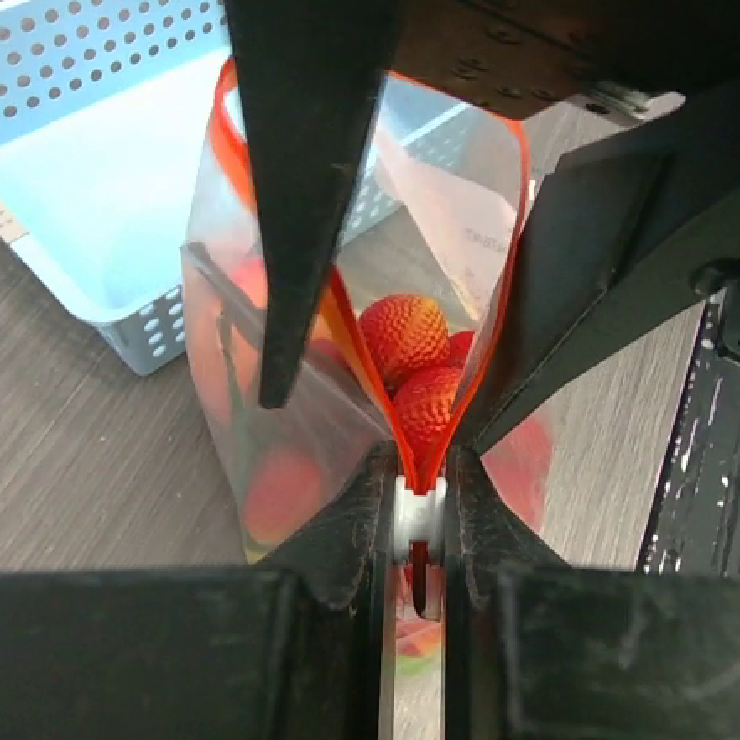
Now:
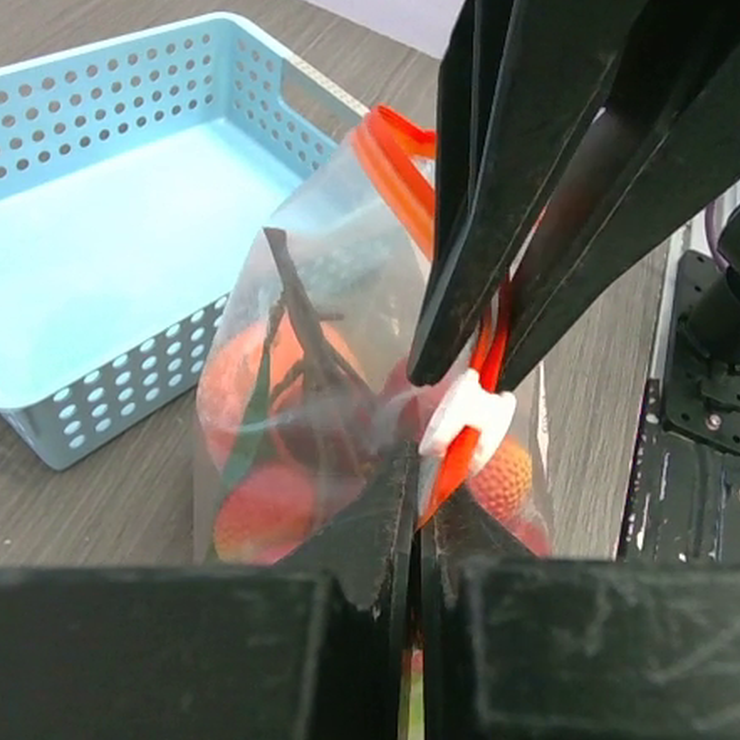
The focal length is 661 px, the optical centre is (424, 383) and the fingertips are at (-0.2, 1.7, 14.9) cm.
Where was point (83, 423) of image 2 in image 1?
[164, 334]
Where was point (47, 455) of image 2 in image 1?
[133, 362]
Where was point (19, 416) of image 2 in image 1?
[109, 329]
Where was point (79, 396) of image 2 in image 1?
[161, 311]
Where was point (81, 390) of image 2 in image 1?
[163, 305]
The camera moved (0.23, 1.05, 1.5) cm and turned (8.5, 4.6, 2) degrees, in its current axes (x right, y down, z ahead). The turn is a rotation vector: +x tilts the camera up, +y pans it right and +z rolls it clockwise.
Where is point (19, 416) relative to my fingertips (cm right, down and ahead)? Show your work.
Match in image 1: (109, 329)
Lens distortion: small, but there's too little parallax to triangulate reliably
Estimated depth ≈ 28.5 cm
Right of the camera ≈ -17.7 cm
Down from the camera ≈ 1.4 cm
Offset = (right, down, depth) − fingertips = (-17.7, 1.4, 28.5) − (-0.2, 1.7, 14.9) = (-17.5, -0.3, 13.6) cm
Between the fingers? no
